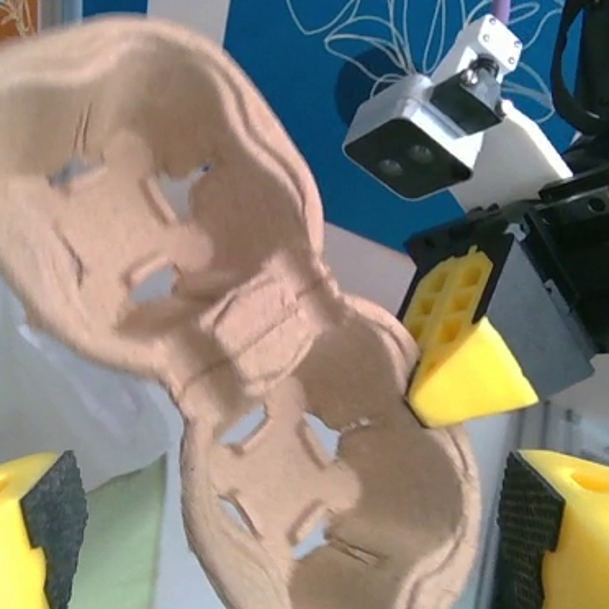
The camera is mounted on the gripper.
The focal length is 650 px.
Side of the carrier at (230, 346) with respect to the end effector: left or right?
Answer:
Relative to the gripper, the carrier at (230, 346) is on the left.
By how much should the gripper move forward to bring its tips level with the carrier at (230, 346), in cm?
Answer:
The axial distance from the jaws to the carrier at (230, 346) is 8.3 cm.
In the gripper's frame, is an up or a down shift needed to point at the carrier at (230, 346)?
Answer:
To aim directly at the carrier at (230, 346), the end effector must shift, in its own frame, down.
